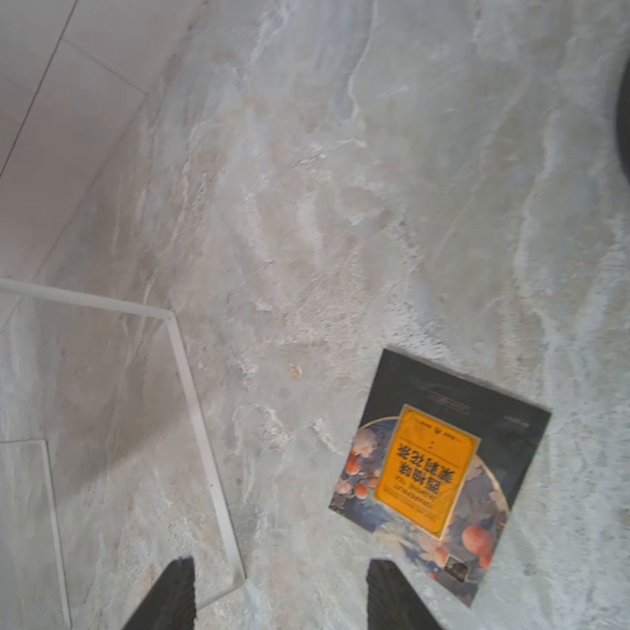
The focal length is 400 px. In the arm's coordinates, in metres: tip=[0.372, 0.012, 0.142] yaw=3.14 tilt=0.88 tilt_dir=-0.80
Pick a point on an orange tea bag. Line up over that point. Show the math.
Orange tea bag: pixel (435, 471)
Going straight down, the gripper lands at: (449, 491)
Offset right in the picture ≈ -0.006 m
Offset up in the picture ≈ 0.008 m
Picture right, in the arm's axes = (cos(yaw), sin(yaw)) = (cos(3.14), sin(3.14)) = (-1.000, 0.002)
Picture up, in the arm's axes = (-sin(yaw), cos(yaw)) = (-0.002, -1.000)
Move = offset right · picture right + offset up · picture up = -0.006 · (-1.000, 0.002) + 0.008 · (-0.002, -1.000) = (0.006, -0.008) m
Target = tip + move = (0.372, 0.012) + (0.006, -0.008) = (0.378, 0.004) m
Length of the move = √(0.006² + (-0.008)²) = 0.010 m
Lined up already (within 0.02 m)? 0.010 < 0.02, so yes
